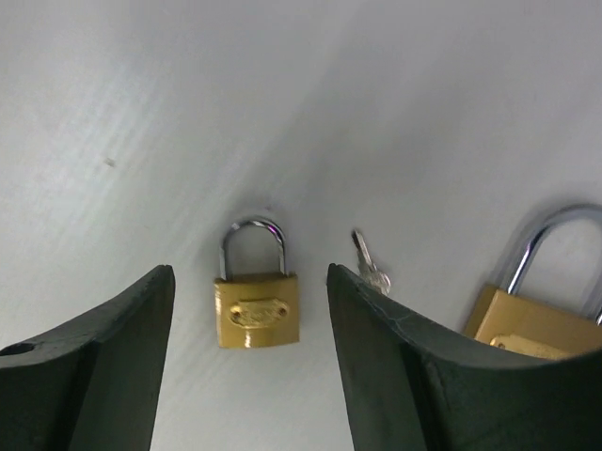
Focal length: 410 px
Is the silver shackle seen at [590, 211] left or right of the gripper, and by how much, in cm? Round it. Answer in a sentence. The lateral move that lines the hand up with the silver shackle seen at [590, 211] is 16 cm right.
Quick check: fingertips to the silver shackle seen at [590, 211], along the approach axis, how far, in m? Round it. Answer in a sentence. Along the gripper's pointing direction, the silver shackle seen at [590, 211] lies ahead of the fingertips by 0.04 m.
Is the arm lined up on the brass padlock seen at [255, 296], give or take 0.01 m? no
